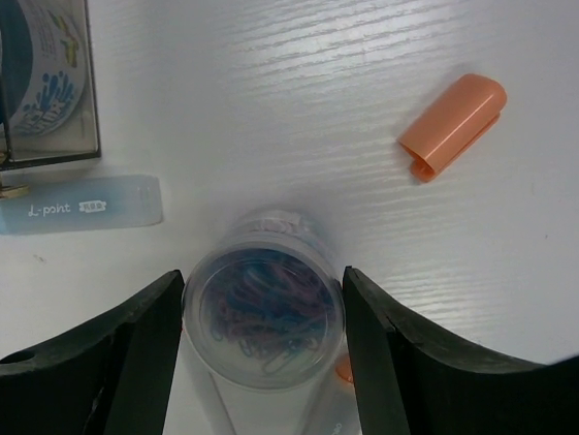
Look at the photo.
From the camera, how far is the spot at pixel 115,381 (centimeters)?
In camera coordinates, the spot at pixel 115,381 has a depth of 7.9 centimeters.
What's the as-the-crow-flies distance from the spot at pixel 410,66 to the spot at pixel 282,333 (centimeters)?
From the spot at pixel 410,66 to the spot at pixel 282,333 it is 12.3 centimeters.
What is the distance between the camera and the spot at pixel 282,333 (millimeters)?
The range from the camera to the spot at pixel 282,333 is 150 millimeters.
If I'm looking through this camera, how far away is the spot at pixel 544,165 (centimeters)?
In this image, the depth of the spot at pixel 544,165 is roughly 18.2 centimeters.
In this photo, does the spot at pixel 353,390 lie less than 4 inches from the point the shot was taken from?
no
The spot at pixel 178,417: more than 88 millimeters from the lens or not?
yes
